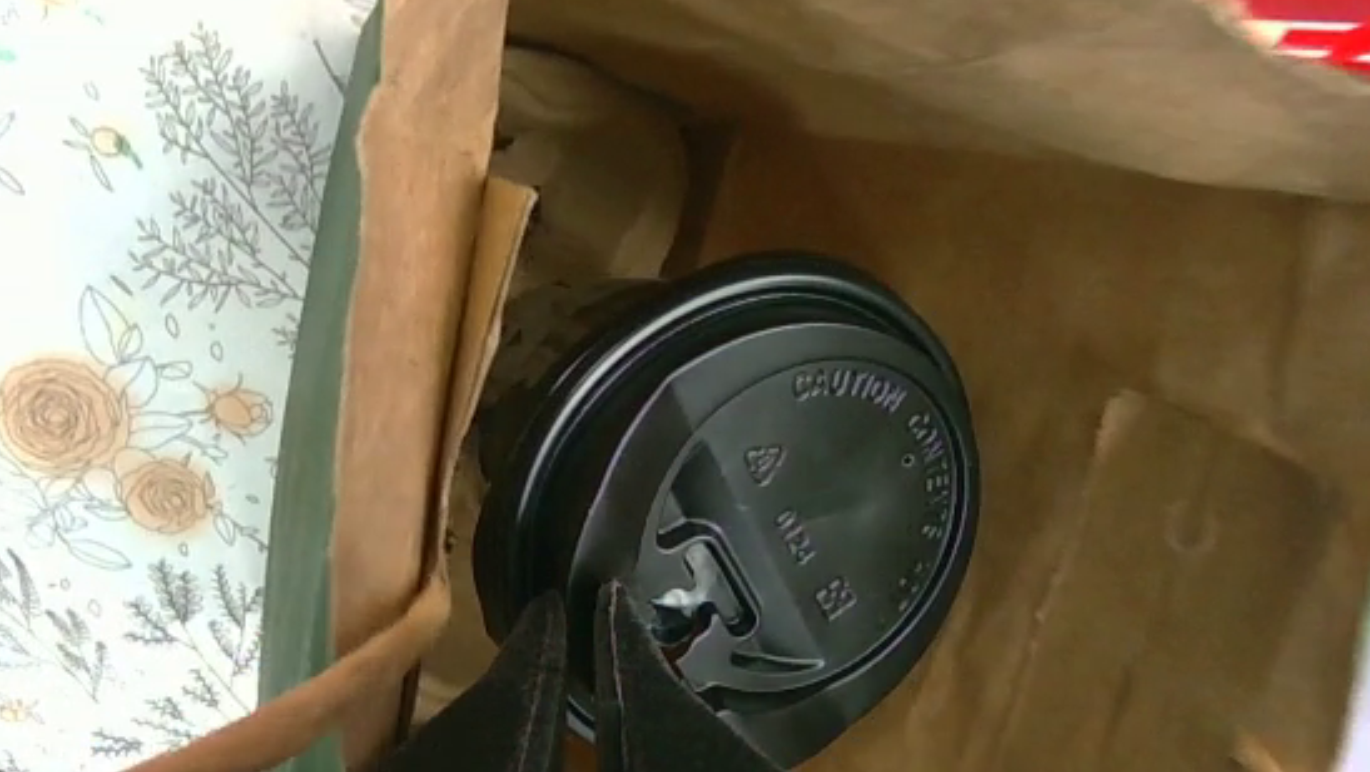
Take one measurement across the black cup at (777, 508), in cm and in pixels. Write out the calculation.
True size ~ 8.1 cm
Opposite edges: (486, 497), (974, 517)
Size in pixels = sqrt((974 - 486)**2 + (517 - 497)**2) = 488 px
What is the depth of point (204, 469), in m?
0.334
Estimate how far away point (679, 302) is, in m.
0.144
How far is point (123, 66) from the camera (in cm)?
28.5
